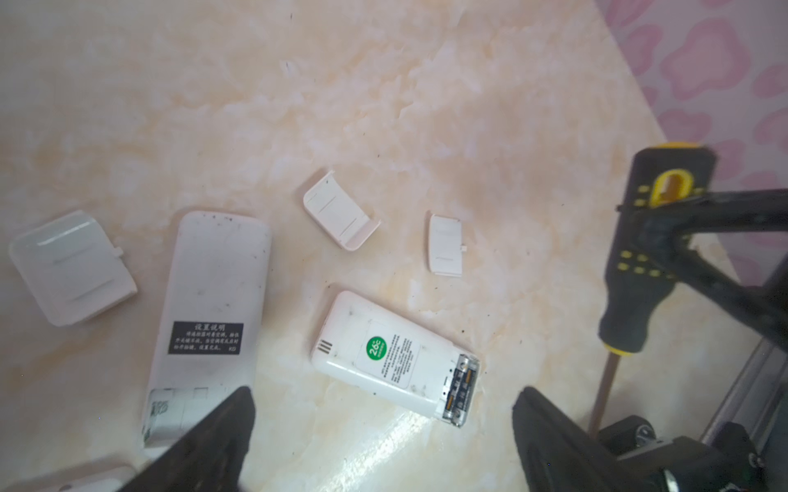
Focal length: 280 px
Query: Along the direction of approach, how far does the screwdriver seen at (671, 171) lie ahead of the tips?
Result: approximately 50 millimeters
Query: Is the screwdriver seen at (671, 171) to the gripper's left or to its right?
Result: right
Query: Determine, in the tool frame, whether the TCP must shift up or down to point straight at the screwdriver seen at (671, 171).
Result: up
